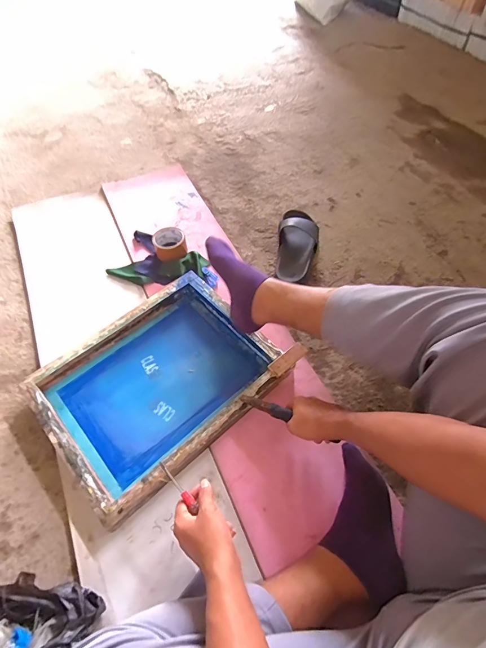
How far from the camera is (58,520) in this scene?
0.645 metres

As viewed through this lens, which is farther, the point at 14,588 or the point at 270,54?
the point at 270,54

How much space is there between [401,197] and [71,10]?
1.891 m

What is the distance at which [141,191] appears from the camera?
3.662ft

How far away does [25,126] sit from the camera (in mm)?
1360

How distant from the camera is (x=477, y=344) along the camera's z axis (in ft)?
1.461

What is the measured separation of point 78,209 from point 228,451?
0.838 m

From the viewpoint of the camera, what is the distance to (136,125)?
1.347 m

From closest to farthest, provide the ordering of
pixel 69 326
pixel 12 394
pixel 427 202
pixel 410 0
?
pixel 12 394 → pixel 69 326 → pixel 427 202 → pixel 410 0

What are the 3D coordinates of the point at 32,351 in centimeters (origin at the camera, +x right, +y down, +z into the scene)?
(-48.9, 6.4, 83.2)

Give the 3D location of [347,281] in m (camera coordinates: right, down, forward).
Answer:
(0.272, -0.111, 0.933)

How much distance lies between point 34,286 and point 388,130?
50.16 inches

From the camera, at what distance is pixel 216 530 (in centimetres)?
49.9

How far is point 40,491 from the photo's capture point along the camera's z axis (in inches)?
26.32

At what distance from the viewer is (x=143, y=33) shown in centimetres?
167.8

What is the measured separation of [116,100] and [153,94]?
146 mm

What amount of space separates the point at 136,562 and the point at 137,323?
46.7 centimetres

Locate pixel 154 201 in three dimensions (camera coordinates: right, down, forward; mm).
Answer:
(-272, -376, 1097)

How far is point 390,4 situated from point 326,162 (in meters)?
1.325

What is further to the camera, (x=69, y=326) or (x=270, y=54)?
(x=270, y=54)

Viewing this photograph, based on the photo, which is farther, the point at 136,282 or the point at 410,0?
the point at 410,0

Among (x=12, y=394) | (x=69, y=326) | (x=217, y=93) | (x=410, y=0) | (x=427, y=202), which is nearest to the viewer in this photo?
(x=12, y=394)

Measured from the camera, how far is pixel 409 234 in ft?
3.331
